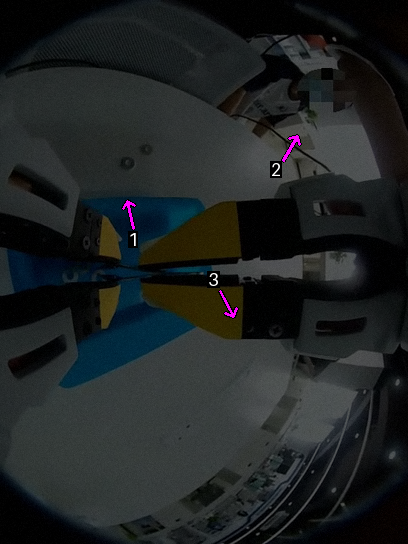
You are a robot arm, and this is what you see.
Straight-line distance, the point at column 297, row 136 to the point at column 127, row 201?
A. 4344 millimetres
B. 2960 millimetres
A. 4344 millimetres
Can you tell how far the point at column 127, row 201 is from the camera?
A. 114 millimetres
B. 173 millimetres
A. 114 millimetres
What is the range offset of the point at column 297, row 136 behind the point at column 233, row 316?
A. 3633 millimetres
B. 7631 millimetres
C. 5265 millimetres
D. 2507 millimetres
D. 2507 millimetres
